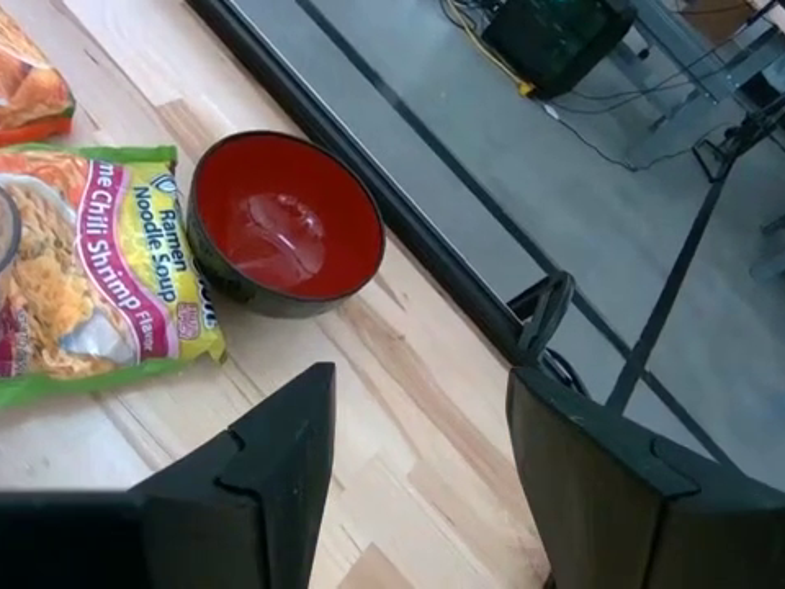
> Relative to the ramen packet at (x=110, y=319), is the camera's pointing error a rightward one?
yes
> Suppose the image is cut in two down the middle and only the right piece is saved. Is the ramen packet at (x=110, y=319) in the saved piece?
no
